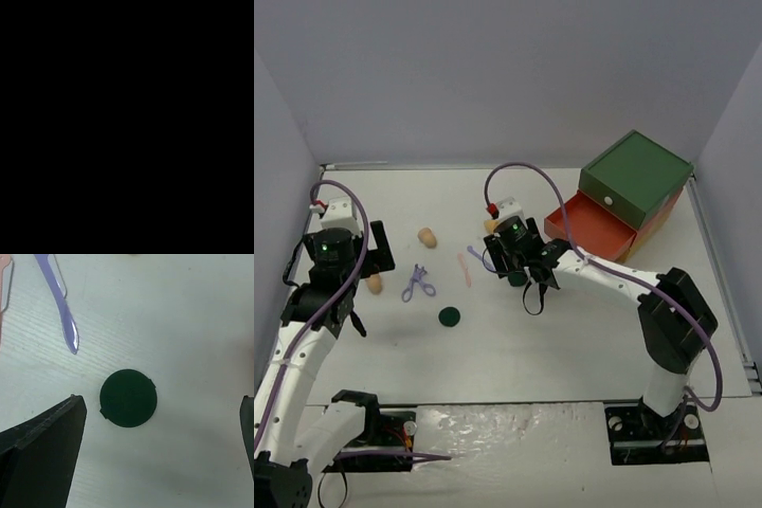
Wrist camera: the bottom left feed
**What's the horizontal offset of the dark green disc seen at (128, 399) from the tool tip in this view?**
30 mm to the left

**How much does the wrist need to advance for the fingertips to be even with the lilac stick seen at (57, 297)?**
145 mm

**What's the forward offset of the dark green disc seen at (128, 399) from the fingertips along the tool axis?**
78 mm

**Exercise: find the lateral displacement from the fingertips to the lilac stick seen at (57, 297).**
95 mm to the left

